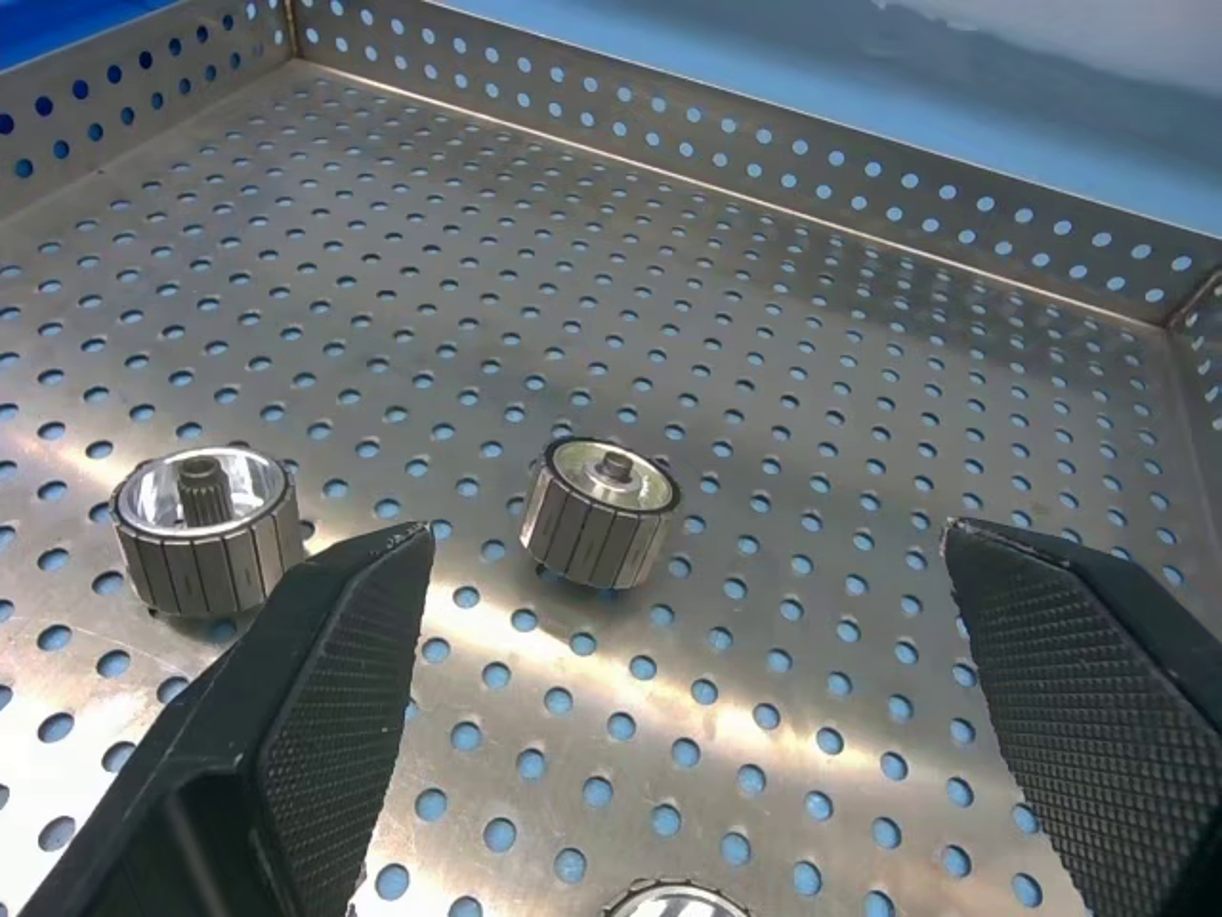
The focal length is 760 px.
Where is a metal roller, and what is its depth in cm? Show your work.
Pixel: (600, 505)
Opposite edges: (531, 488), (663, 540)
Apparent size = √((663 − 531)² + (540 − 488)²) = 142 px
Real size ≈ 3.5 cm
Depth = focal length × real size ÷ apparent size = 760 × 3.5 ÷ 142 = 18.7 cm
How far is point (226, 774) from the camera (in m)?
0.056
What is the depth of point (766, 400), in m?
0.269
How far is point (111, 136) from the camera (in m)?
0.297
